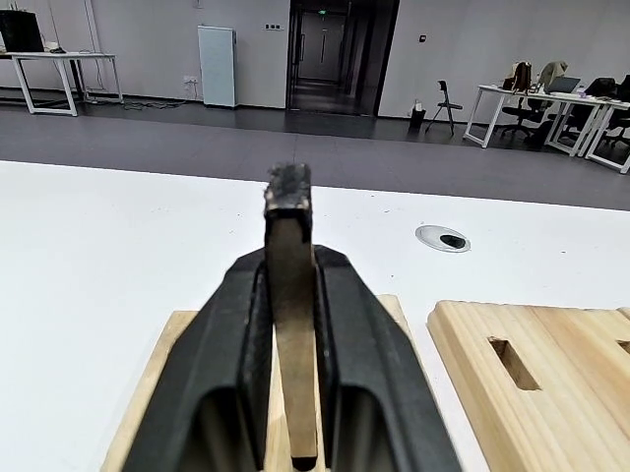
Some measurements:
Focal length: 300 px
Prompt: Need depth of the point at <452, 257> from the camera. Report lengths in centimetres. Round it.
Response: 33

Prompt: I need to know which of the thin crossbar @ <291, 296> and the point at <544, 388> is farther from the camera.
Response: point at <544, 388>

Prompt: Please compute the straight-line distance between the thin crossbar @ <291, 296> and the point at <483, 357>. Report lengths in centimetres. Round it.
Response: 15

